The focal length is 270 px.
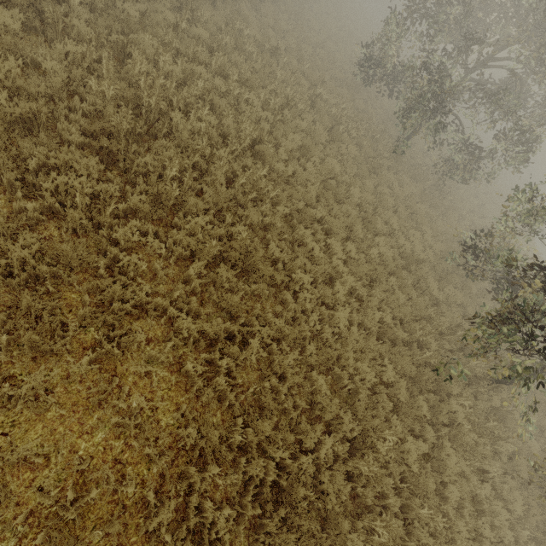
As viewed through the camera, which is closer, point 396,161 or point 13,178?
point 13,178

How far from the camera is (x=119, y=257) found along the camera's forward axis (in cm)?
480

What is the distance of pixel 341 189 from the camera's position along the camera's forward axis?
10.2 meters

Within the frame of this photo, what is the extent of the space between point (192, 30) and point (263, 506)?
45.4 ft

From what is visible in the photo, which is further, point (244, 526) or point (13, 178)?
point (13, 178)

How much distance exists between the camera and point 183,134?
273 inches

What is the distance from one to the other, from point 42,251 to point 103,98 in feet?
13.6

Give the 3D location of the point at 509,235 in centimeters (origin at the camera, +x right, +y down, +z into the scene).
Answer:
(932, -149, 1074)

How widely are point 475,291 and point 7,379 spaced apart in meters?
16.2

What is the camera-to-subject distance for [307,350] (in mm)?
6309

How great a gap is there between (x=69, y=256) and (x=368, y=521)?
7.13 metres

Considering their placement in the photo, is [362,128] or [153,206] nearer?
[153,206]

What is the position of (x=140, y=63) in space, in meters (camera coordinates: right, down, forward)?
(-3.48, -5.49, 7.16)

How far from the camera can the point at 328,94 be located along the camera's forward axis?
13633 mm

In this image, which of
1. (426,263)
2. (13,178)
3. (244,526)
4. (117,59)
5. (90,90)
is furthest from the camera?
(426,263)

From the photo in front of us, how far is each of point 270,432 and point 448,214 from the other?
1621 centimetres

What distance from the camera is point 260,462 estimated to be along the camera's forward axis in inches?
183

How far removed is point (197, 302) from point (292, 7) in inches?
943

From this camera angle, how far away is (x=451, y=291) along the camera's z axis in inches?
439

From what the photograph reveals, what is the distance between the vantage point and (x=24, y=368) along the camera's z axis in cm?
381

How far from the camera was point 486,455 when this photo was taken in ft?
23.8

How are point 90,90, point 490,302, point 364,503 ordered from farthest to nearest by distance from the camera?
point 490,302, point 90,90, point 364,503
